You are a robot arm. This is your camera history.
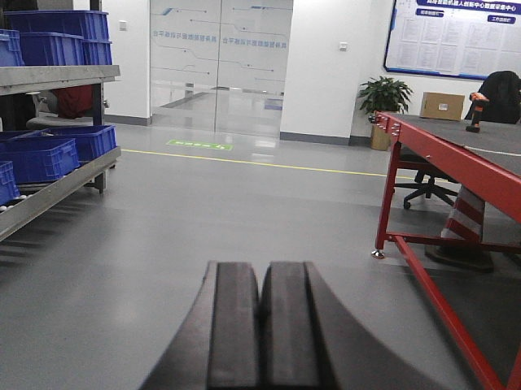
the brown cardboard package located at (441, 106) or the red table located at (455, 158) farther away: the brown cardboard package
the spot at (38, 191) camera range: 180 cm
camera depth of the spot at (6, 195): 172 cm
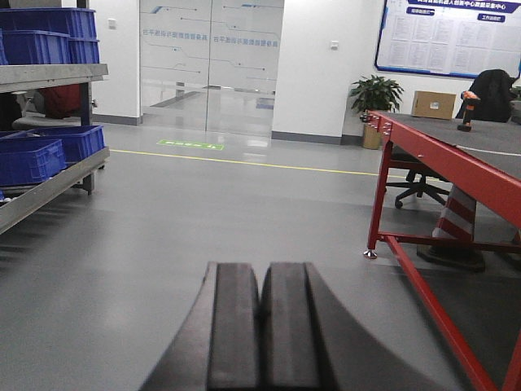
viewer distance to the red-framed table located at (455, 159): 137 cm
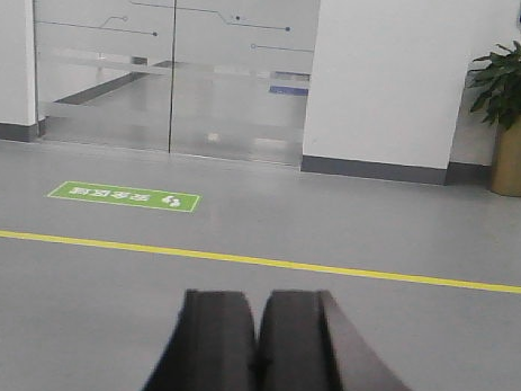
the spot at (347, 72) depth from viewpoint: 351 cm
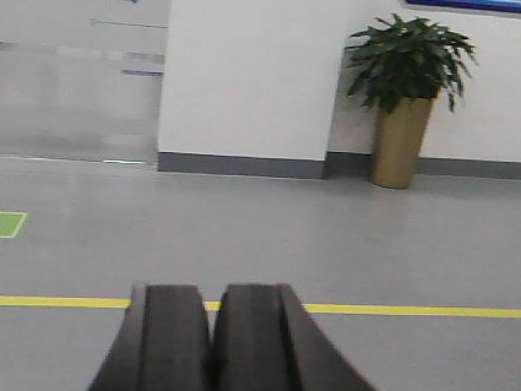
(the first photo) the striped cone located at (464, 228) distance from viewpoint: 227 cm
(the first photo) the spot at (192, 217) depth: 260 cm
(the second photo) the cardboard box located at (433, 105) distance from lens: 240 cm
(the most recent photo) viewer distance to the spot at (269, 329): 11 cm
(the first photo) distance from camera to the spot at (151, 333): 152 cm
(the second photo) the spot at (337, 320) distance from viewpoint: 9 cm
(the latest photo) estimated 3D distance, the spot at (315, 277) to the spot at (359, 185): 124 cm
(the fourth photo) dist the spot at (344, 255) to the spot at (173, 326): 246 cm
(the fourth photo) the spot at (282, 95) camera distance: 330 cm
